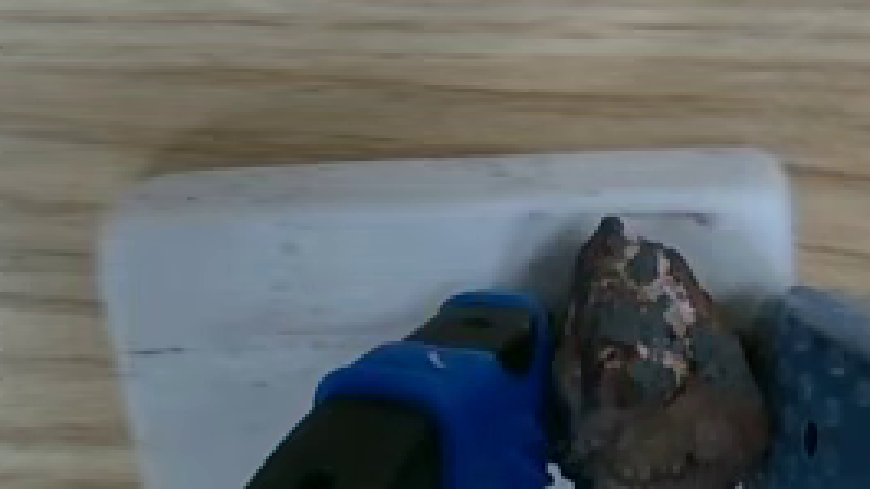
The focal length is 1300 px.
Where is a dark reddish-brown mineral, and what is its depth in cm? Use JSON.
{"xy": [664, 418], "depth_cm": 12.3}
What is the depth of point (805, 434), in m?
0.124
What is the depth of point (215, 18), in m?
0.112
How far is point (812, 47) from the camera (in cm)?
11.4
